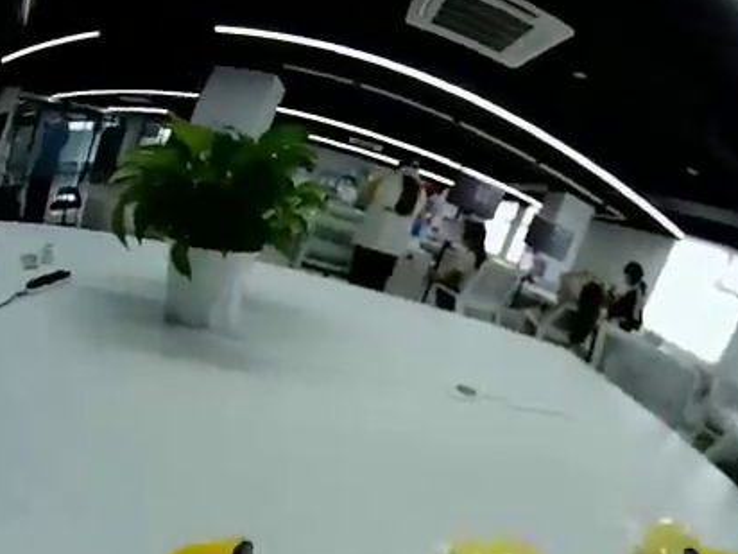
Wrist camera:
Tell me which of the surface at x=690, y=300 and the surface at x=504, y=140 sits nearer to the lens. Answer in JSON.
Answer:
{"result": "surface at x=690, y=300"}
Under 20 cm from the camera, the surface at x=357, y=443? Answer in JSON.
Answer:
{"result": false}
How far away from the viewer does the surface at x=497, y=307 sit, in cm? Answer in JSON.
Answer:
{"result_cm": 292}
